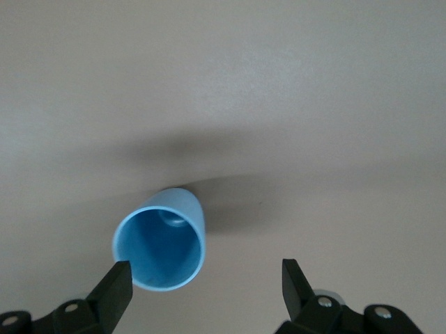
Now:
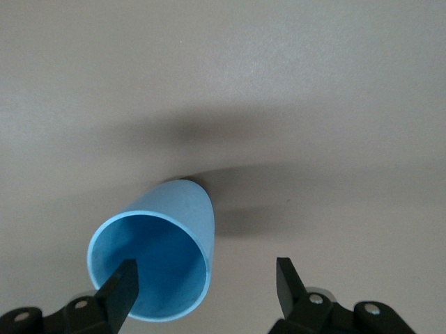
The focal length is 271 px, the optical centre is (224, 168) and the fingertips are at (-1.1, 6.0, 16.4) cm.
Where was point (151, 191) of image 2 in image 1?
[153, 197]
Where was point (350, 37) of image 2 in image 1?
[316, 65]
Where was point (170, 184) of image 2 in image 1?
[168, 192]
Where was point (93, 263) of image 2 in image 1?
[118, 251]
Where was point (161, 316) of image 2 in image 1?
[167, 286]
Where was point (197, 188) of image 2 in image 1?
[191, 194]
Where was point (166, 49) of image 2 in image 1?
[164, 84]
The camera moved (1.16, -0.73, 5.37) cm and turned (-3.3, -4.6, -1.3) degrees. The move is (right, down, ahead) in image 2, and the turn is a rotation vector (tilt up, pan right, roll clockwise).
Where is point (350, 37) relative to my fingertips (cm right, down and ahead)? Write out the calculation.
Match in image 1: (316, 65)
Lens distortion: too large to triangulate
Estimated depth: about 21.9 cm
Right of the camera: about 10.3 cm
Down from the camera: about -10.7 cm
From the fingertips = (right, down, depth) - fingertips = (10.3, -10.7, 21.9) - (-1.1, 6.0, 16.4) = (11.4, -16.7, 5.5) cm
Between the fingers? no
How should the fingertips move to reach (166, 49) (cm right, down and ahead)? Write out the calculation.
Match in image 1: (164, 84)
Lens distortion: small
With the camera's turn undone = (164, 84) rotated by (3.3, 4.6, 1.3) degrees = (188, 67)
Disparity in x = 188 - 166 = 22 px
Pixels from centre = 188 - 224 = -36 px
Depth = (focal length * move right - pixels from centre * move ahead) / disparity = (271 * 1.16 - (-36) * 5.37) / 22 = (314.36 - (-193.32)) / 22 = 507.68 / 22 = 23.1 cm
Right of the camera = (x - centre x) * depth / focal length = (166 - 224) * 23.1 / 271 = -4.9 cm
Down from the camera = (y - centre y) * depth / focal length = (49 - 168) * 23.1 / 271 = -10.1 cm
From the fingertips = (right, down, depth) - fingertips = (-4.9, -10.1, 23.1) - (-1.1, 6.0, 16.4) = (-3.8, -16.1, 6.7) cm
Between the fingers? no
